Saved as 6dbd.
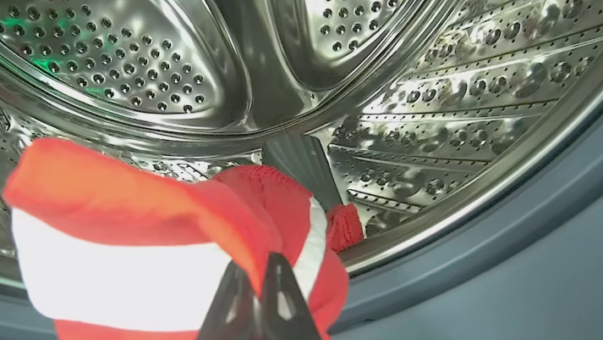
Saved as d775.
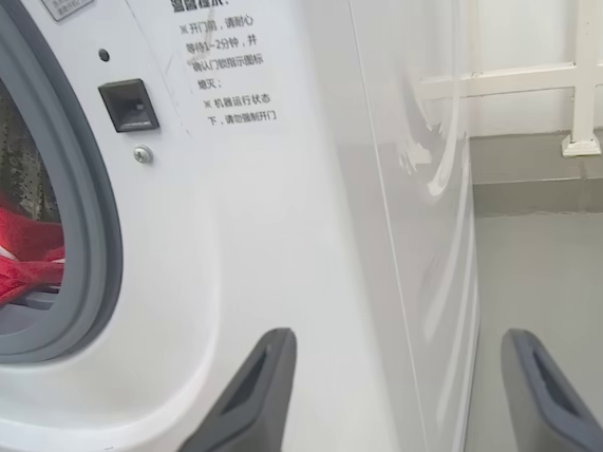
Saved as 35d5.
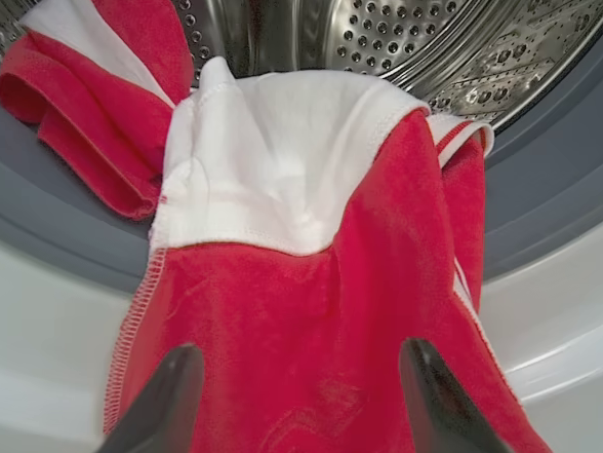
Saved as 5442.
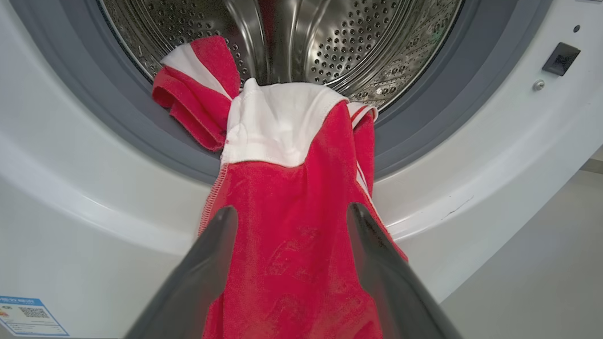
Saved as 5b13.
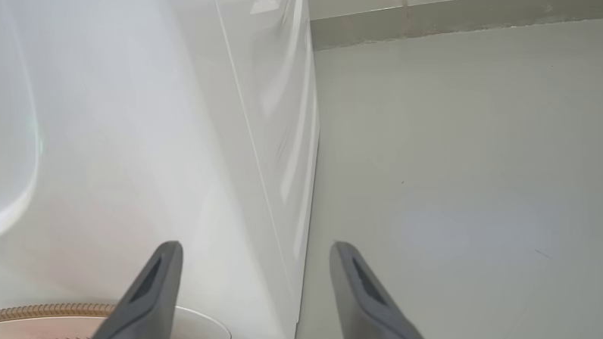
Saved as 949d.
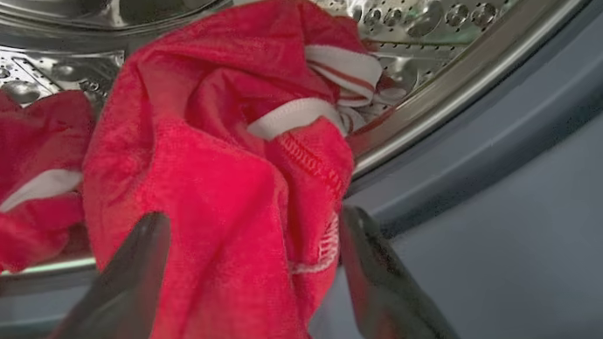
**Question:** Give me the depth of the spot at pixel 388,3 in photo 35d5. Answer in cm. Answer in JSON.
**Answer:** {"value_cm": 47.7}

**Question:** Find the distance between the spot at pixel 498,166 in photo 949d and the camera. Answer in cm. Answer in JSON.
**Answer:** {"value_cm": 12.8}

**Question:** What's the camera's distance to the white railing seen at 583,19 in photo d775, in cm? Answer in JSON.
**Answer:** {"value_cm": 79.9}

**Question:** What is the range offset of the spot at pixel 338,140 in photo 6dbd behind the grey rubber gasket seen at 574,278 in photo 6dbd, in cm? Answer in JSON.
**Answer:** {"value_cm": 27.1}

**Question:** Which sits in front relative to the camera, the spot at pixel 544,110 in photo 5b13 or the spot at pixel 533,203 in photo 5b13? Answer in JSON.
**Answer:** {"value": "spot at pixel 533,203 in photo 5b13"}

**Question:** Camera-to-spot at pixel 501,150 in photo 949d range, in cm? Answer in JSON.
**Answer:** {"value_cm": 12.9}

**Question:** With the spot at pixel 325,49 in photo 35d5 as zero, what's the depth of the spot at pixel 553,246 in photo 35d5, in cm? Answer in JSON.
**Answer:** {"value_cm": -29.6}

